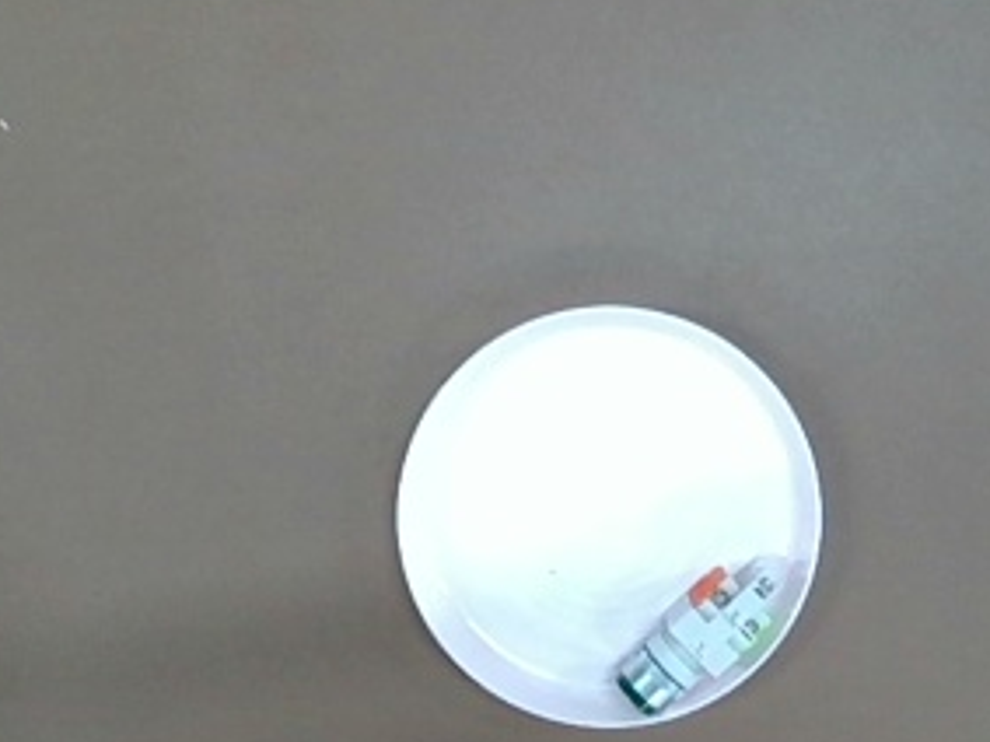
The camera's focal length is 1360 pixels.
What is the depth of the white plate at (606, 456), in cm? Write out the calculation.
Real size ≈ 18.5 cm
Opposite edges: (400, 518), (820, 518)
Apparent size = 820 − 400 = 420 px
Depth = focal length × real size ÷ apparent size = 1360 × 18.5 ÷ 420 = 59.9 cm
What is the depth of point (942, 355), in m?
0.599
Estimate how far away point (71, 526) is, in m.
0.617
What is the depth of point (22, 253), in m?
0.604
